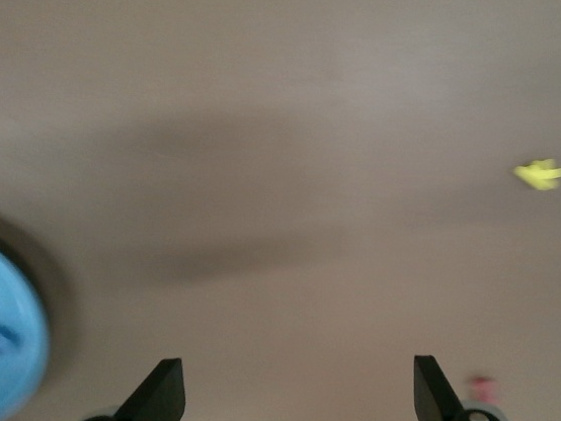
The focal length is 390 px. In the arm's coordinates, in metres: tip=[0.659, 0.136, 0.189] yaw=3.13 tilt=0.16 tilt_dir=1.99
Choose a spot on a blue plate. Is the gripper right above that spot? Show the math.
Blue plate: pixel (23, 335)
Spot straight below the gripper: (294, 232)
Error right in the picture ~ -0.240 m
Error up in the picture ~ -0.082 m
Picture right, in the arm's axes = (cos(yaw), sin(yaw)) = (cos(3.13), sin(3.13)) = (-1.000, 0.012)
Picture up, in the arm's axes = (-sin(yaw), cos(yaw)) = (-0.012, -1.000)
Move = error right * picture right + error up * picture up = -0.240 * (-1.000, 0.012) + (-0.082) * (-0.012, -1.000) = (0.241, 0.079) m
New position = tip + move = (0.659, 0.136) + (0.241, 0.079) = (0.900, 0.215) m
Length of the move = sqrt(0.241**2 + 0.079**2) = 0.254 m
Lined up (within 0.02 m)? 0.254 >= 0.02, so no
